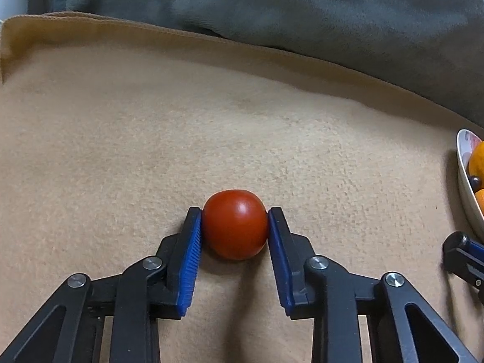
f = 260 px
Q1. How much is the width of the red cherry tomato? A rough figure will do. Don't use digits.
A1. Twenty-nine millimetres.

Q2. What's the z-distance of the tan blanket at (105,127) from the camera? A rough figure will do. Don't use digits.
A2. One hundred thirty-seven millimetres.

